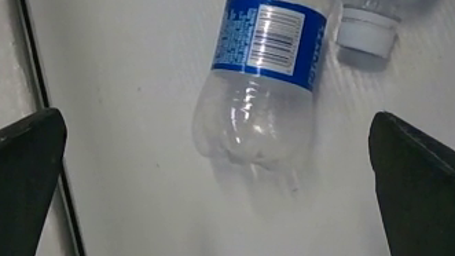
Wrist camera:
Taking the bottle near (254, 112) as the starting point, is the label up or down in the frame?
up
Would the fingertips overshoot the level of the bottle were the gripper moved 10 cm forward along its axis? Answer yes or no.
yes
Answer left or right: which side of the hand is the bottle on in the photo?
right
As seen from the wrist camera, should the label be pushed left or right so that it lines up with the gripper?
left
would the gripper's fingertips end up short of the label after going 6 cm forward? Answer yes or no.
yes
